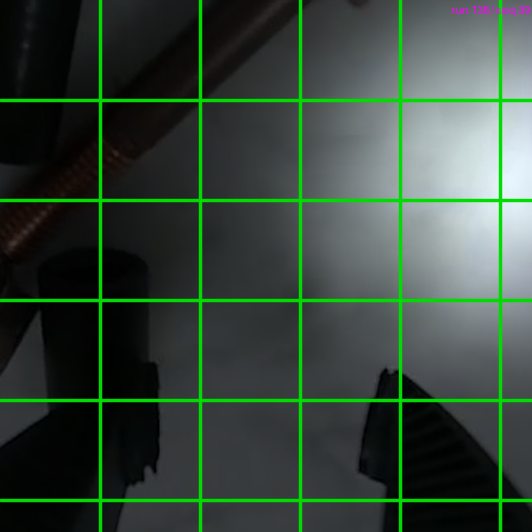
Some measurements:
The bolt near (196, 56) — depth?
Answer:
0.103 meters.
